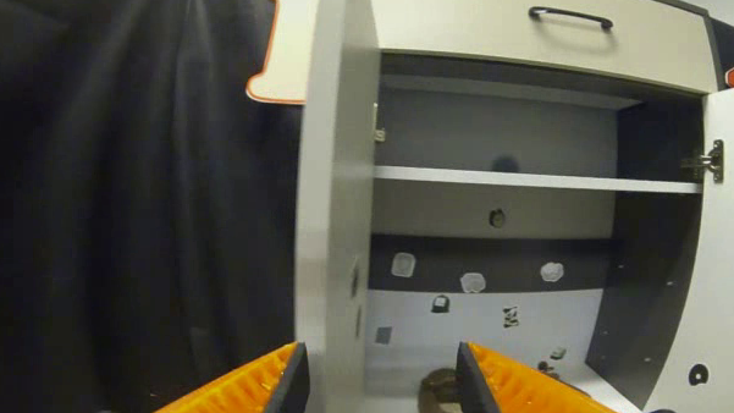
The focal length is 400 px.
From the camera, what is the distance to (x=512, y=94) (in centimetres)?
60.1

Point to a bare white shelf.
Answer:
[531,180]

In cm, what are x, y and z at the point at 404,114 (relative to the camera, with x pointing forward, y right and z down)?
(64.5, 6.4, -17.8)

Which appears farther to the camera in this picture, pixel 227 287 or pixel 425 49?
pixel 227 287

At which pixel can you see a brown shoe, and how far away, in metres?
[443, 408], 0.493 metres

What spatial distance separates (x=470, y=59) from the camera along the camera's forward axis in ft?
1.275

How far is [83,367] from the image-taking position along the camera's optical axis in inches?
16.19

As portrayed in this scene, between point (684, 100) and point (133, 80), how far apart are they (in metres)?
0.881

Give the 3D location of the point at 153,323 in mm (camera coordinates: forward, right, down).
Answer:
(626, -399, 255)

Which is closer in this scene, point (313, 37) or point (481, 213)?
point (313, 37)

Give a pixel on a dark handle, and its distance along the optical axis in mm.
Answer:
[568,17], 365 mm

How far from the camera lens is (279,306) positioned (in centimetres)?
76.8

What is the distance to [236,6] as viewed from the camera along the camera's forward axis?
71.1 cm

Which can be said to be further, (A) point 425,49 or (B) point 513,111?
(B) point 513,111

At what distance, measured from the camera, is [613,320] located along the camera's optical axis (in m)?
0.599

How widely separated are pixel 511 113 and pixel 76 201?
72.0cm

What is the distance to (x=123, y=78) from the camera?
53.8cm

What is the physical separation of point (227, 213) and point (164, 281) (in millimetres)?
205

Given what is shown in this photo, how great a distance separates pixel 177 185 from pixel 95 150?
24.8 centimetres

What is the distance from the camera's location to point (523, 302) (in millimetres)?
677
